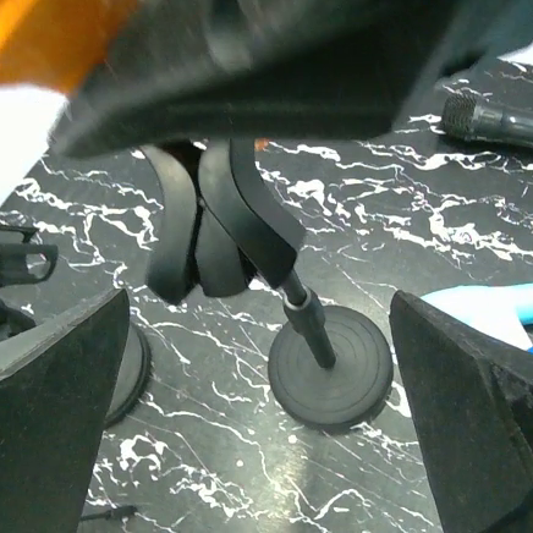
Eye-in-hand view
**If the hand keeps moving straight where it points, how far until the fingertips are level with the stand at pixel column 329, row 372, in centimetres? A rough figure will do. Use a full sentence.**
Along the gripper's pointing direction, the stand at pixel column 329, row 372 lies ahead of the fingertips by 10 cm.

**What direction, left or right, puts the gripper in line with the stand at pixel column 329, row 372? Use a full sentence.**
Compared with the jaws, the stand at pixel column 329, row 372 is off to the right.

